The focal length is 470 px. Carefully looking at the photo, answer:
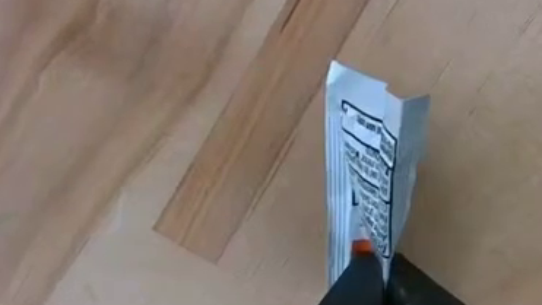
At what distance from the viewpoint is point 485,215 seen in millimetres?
87

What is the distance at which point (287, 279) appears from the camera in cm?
9.6

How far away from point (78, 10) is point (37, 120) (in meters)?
0.02

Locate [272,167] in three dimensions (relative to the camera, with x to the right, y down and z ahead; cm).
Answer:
(0.1, 0.3, 9.0)

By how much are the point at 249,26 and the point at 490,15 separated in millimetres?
41

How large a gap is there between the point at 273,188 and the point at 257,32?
28 mm

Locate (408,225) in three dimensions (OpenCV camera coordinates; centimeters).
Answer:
(2.7, 1.4, 9.0)

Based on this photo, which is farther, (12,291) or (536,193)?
(12,291)

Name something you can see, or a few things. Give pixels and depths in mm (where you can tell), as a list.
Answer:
- tabletop [44,91]: 93 mm
- white packet [370,164]

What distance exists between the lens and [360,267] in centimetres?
9.0

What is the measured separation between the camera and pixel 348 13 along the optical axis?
0.268 feet

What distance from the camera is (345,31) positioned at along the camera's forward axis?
0.08 meters

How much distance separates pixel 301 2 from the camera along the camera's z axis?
0.08 meters

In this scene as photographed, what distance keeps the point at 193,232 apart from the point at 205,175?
1.2 centimetres

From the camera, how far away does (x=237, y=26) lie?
0.279 feet

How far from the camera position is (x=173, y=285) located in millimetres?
100
